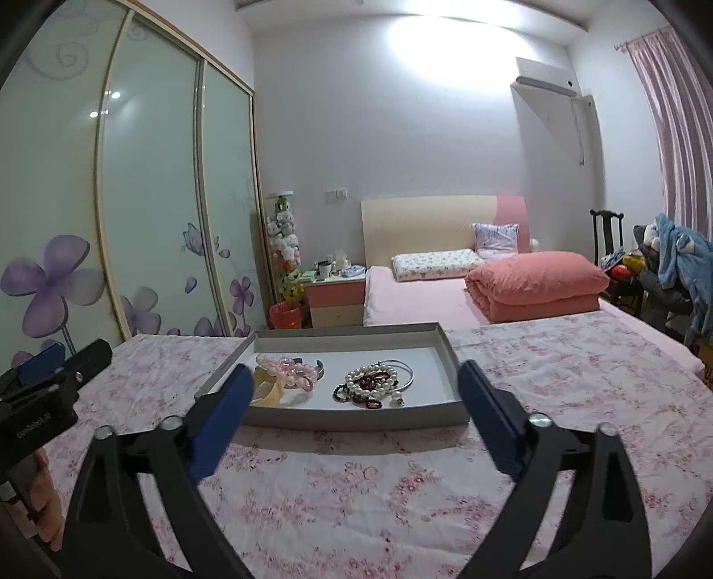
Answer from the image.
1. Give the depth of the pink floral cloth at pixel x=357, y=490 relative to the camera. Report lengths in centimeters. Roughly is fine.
19 centimeters
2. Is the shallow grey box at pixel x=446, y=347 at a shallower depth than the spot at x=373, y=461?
no
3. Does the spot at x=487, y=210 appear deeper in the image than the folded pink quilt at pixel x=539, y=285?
yes
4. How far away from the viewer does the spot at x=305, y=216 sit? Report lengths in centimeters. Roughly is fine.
227 centimeters
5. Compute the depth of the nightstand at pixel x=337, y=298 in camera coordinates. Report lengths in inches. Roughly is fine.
81 inches
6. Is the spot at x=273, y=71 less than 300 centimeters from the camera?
yes
